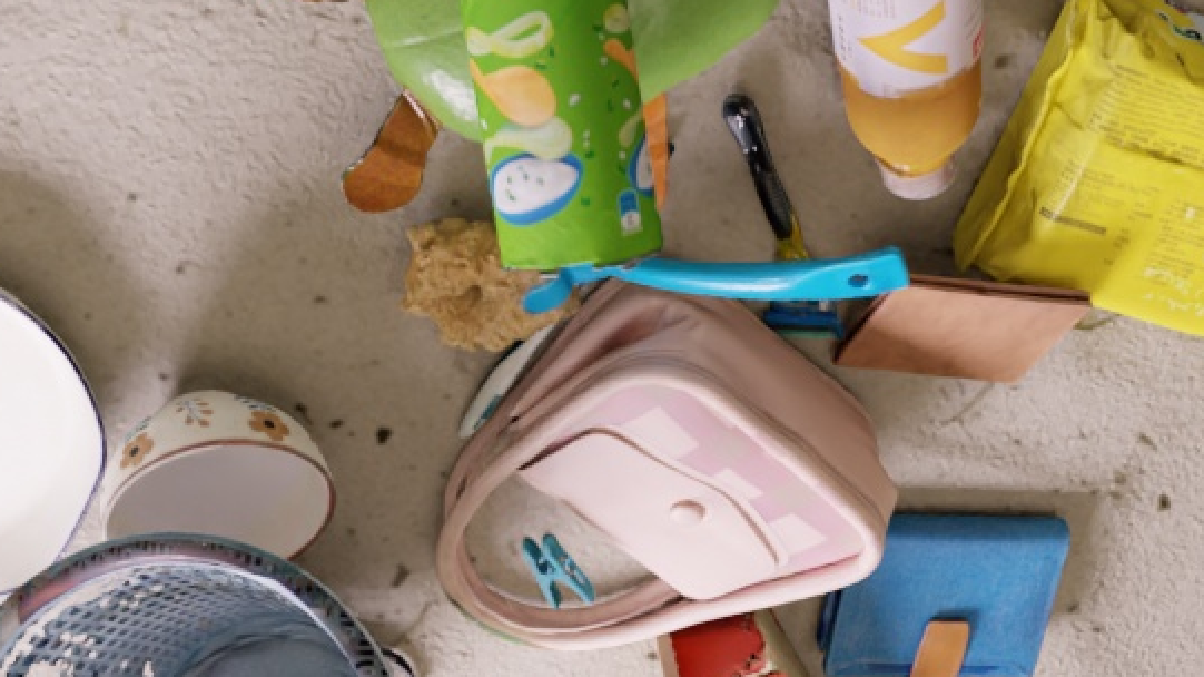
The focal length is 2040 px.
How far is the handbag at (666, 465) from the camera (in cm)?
107.3
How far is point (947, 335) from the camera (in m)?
1.020
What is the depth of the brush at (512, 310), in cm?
94.6
